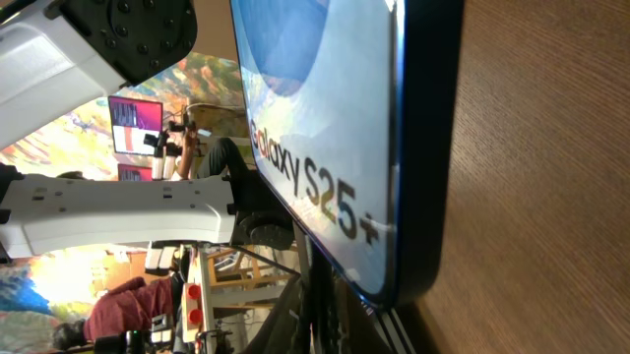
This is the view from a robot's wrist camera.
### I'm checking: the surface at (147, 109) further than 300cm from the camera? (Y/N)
N

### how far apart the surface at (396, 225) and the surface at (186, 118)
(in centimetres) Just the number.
222.0

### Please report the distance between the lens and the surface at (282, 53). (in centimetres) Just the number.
5.8

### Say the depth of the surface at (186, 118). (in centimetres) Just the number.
206.4

